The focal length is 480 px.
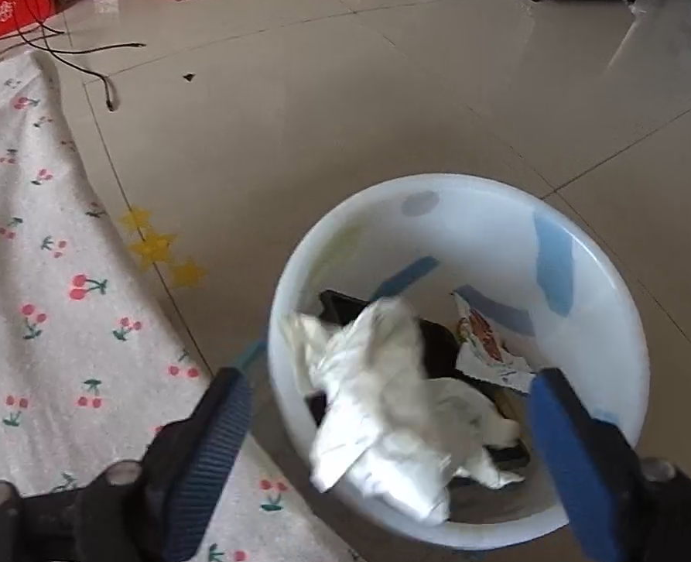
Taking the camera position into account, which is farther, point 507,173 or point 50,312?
point 507,173

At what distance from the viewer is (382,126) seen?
2.423 feet

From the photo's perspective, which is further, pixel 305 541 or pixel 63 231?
pixel 63 231

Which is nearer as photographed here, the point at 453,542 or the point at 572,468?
the point at 572,468

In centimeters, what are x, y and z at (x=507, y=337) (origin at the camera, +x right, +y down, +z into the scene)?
(11.8, 4.3, 33.5)

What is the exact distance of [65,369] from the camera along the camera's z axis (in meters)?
0.162

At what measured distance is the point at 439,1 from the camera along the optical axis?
1.043 metres

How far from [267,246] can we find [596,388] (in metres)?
0.437

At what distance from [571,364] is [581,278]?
5.8 cm

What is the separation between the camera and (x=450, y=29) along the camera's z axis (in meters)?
0.964

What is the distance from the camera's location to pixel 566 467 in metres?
0.084

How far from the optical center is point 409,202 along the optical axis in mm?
251

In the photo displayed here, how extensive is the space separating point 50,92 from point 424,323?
28.8cm

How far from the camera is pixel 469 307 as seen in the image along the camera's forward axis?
0.345 meters

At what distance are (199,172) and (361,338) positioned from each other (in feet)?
1.715

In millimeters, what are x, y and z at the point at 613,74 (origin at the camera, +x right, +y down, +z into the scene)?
(694, -538, 1018)

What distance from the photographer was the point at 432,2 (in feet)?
3.381

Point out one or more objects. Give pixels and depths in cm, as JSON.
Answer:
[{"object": "white bin", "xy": [624, 326], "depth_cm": 22.1}, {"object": "crumpled tissue", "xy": [400, 410], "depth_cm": 17.4}]
